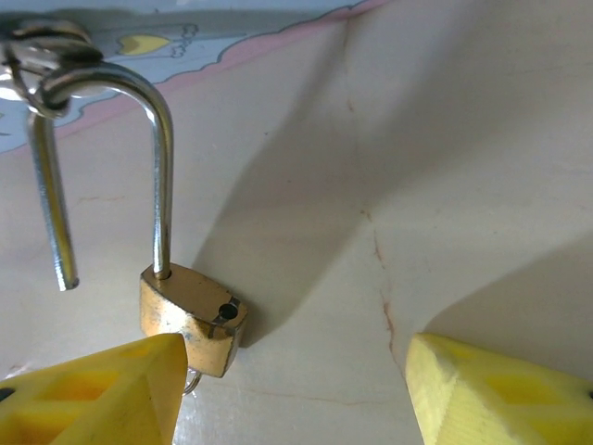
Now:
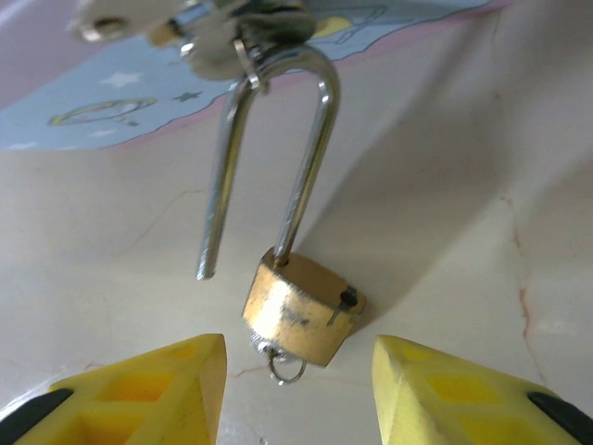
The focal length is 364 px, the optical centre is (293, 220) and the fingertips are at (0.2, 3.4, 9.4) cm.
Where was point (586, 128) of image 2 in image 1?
[433, 142]
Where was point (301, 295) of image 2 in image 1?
[178, 309]
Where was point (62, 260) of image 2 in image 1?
out of view
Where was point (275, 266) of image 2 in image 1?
[156, 280]
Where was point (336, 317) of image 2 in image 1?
[214, 330]
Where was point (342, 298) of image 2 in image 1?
[220, 312]
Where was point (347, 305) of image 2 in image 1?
[224, 318]
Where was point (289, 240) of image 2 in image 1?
[164, 255]
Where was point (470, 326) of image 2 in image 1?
[343, 338]
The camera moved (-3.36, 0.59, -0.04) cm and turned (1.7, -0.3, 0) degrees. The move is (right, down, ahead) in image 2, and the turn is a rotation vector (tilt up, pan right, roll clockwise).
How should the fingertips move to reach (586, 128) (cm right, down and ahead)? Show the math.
In image 1: (433, 142)
Lens distortion: small
Without the rotation = (433, 142) rotated by (-1.7, 0.3, 0) degrees = (434, 153)
Disparity in x = 434 - 586 = -152 px
Pixels from centre = 434 - 293 = 141 px
Depth = (focal length * move right - pixels from centre * move ahead) / disparity = (364 * (-3.36) - 141 * (-0.04)) / (-152) = (-1223.04 - (-5.64)) / (-152) = -1217.4 / (-152) = 8.0 cm
Right of the camera = (x - centre x) * depth / focal length = (586 - 293) * 8.0 / 364 = 6.4 cm
Down from the camera = (y - centre y) * depth / focal length = (128 - 220) * 8.0 / 364 = -2.0 cm
Offset = (right, down, depth) - fingertips = (6.4, -2.0, 8.0) - (0.2, 3.4, 9.4) = (6.2, -5.4, -1.4) cm
Between the fingers? no
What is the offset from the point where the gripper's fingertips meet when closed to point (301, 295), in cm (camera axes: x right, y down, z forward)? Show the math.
In image 1: (178, 309)
Lens distortion: small
Without the rotation = (178, 309) rotated by (-1.7, 0.3, 0) degrees = (179, 320)
Disparity in x = 179 - 301 = -122 px
Pixels from centre = 179 - 293 = -114 px
Depth = (focal length * move right - pixels from centre * move ahead) / disparity = (364 * (-3.36) - (-114) * (-0.04)) / (-122) = (-1223.04 - 4.56) / (-122) = -1227.6 / (-122) = 10.1 cm
Right of the camera = (x - centre x) * depth / focal length = (301 - 293) * 10.1 / 364 = 0.2 cm
Down from the camera = (y - centre y) * depth / focal length = (295 - 220) * 10.1 / 364 = 2.1 cm
Offset = (right, down, depth) - fingertips = (0.2, 2.1, 10.1) - (0.2, 3.4, 9.4) = (0.0, -1.3, 0.7) cm
Between the fingers? maybe
